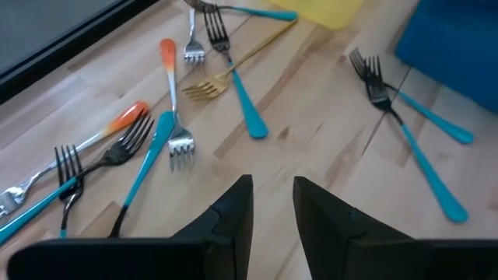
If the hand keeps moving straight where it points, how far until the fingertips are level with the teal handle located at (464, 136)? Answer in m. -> It's 0.178 metres.
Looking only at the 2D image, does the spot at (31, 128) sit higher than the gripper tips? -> Yes.
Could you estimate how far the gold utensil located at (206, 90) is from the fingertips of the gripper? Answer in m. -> Around 0.222 metres to the gold utensil located at (206, 90).
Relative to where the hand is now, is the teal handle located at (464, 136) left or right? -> Easy: right.
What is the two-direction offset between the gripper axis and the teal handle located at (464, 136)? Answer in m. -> The sideways and vertical offset from the gripper's axis to the teal handle located at (464, 136) is 0.236 metres right and 0.037 metres down.
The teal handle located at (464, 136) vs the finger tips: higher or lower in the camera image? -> The teal handle located at (464, 136) is higher in the camera image.
